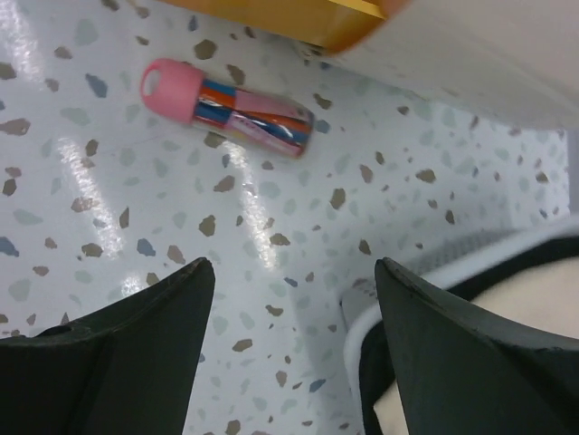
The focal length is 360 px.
### Is my end effector aligned on the yellow drawer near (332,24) inside 4.1 centimeters? True or false?
False

